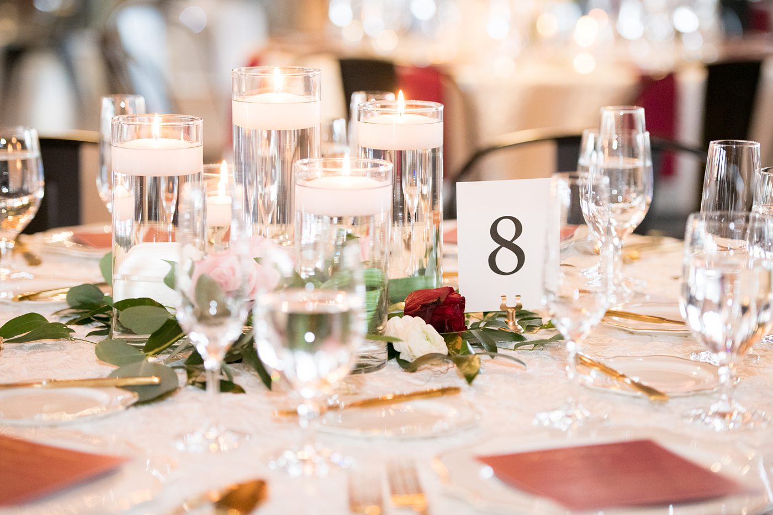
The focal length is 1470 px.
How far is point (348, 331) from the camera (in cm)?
111.0
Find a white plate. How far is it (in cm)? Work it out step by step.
Location: (403, 420)
Opposite edges: (319, 424), (480, 415)
Apparent size = √((480 - 319)² + (424 - 415)²) = 161 px
Real size ≈ 13.3 cm
Depth = focal length · real size / apparent size = 1470 · 13.3 / 161 = 121.4 cm
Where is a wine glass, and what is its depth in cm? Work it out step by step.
Location: (212, 302)
Opposite edges: (200, 184), (214, 451)
Apparent size = √((214 - 200)² + (451 - 184)²) = 267 px
Real size ≈ 21.4 cm
Depth = focal length · real size / apparent size = 1470 · 21.4 / 267 = 117.8 cm
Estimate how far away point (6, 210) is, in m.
1.654
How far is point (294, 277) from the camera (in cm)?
121.7
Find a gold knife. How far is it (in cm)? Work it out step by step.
Location: (382, 401)
Opposite edges: (275, 414), (461, 389)
Apparent size = √((461 - 275)² + (414 - 389)²) = 188 px
Real size ≈ 15.9 cm
Depth = focal length · real size / apparent size = 1470 · 15.9 / 188 = 124.3 cm
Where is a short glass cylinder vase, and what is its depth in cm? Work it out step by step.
Location: (149, 203)
Opposite edges: (131, 339), (162, 115)
Apparent size = √((162 - 131)² + (339 - 115)²) = 226 px
Real size ≈ 22.0 cm
Depth = focal length · real size / apparent size = 1470 · 22.0 / 226 = 143.1 cm
